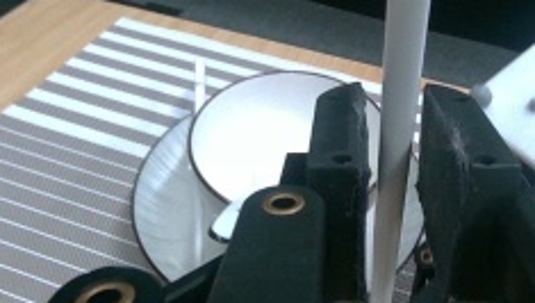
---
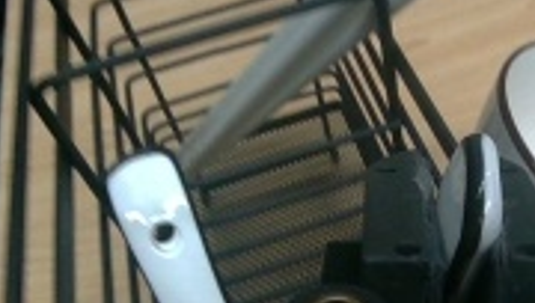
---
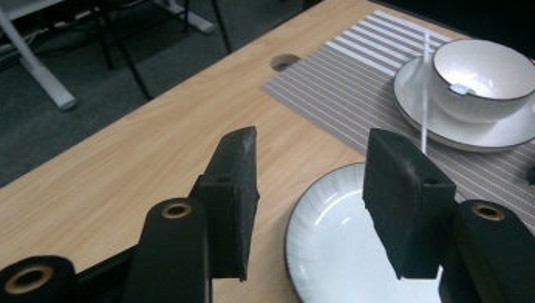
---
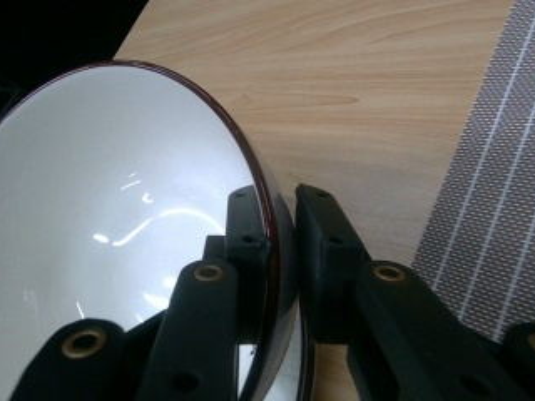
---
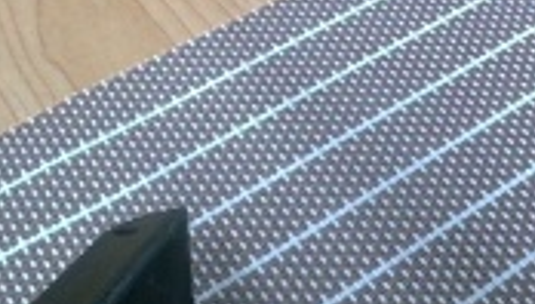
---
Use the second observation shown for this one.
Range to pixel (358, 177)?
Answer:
~0.297 m
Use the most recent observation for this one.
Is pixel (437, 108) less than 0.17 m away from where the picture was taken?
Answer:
yes
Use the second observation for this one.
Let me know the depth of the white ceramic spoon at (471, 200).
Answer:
~0.087 m
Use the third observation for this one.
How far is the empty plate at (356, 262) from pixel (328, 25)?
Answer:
~0.428 m
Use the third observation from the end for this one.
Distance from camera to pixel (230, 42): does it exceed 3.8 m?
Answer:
no
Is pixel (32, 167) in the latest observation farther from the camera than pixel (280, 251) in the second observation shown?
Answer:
no
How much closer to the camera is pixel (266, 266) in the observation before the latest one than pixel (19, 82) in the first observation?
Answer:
0.355 m
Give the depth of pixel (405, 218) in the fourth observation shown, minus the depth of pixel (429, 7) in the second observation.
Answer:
-0.194 m
